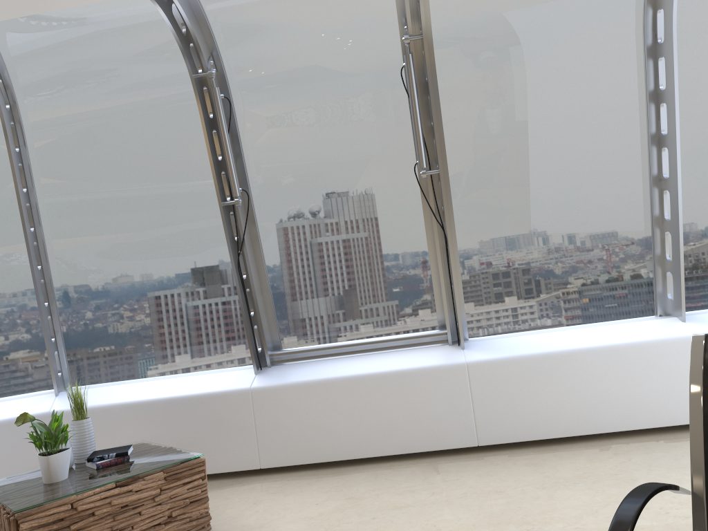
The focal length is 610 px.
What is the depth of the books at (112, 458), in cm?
351.9
